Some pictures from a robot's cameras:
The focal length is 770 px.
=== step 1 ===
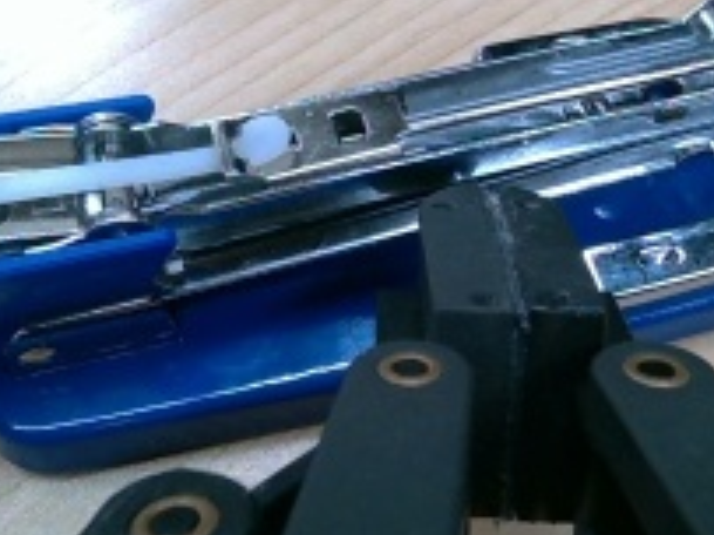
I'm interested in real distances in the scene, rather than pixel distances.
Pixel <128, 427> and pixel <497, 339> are 0.057 m apart.
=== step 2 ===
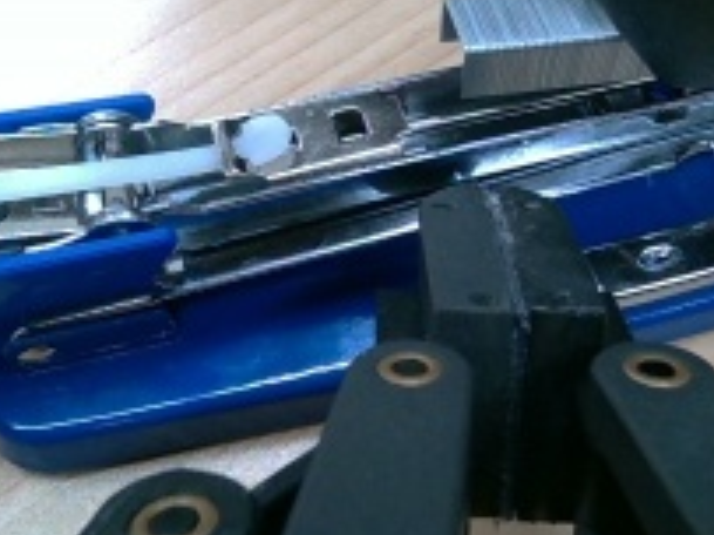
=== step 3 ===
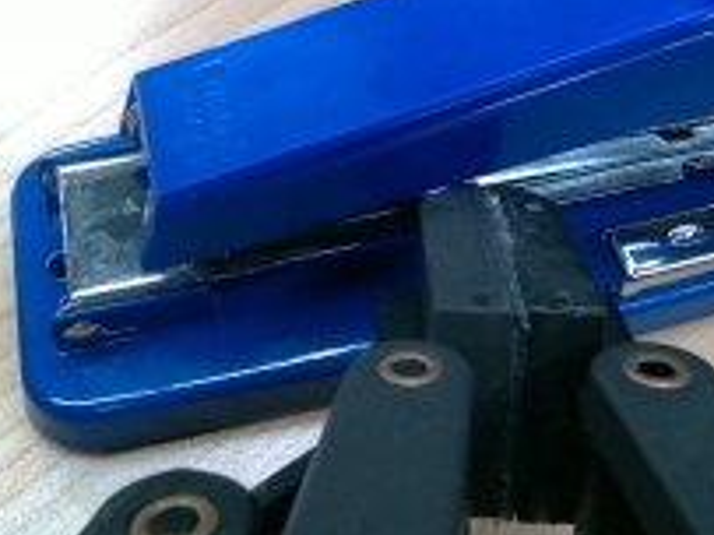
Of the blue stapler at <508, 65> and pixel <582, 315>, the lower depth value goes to pixel <582, 315>.
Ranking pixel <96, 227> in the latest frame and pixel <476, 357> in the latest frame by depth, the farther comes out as pixel <96, 227> in the latest frame.
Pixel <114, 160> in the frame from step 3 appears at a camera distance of 0.113 m.
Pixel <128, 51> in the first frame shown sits 0.156 m from the camera.
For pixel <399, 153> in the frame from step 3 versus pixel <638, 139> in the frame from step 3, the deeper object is pixel <638, 139> in the frame from step 3.
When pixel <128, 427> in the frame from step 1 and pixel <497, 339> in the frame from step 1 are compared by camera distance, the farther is pixel <128, 427> in the frame from step 1.
